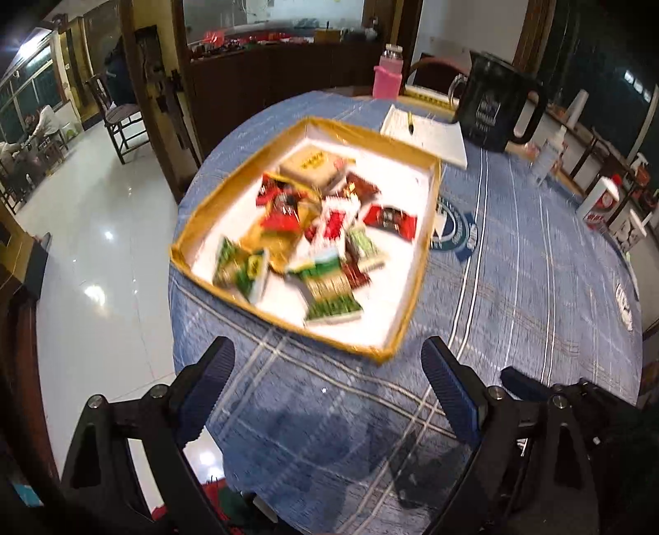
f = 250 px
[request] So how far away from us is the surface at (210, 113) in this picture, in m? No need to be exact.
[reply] 1.02
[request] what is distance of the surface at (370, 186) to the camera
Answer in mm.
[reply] 295
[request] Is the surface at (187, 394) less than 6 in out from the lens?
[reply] yes
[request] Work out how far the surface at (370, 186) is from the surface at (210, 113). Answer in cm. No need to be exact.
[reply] 121
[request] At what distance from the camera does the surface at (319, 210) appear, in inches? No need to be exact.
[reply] 11
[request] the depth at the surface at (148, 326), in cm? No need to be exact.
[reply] 96
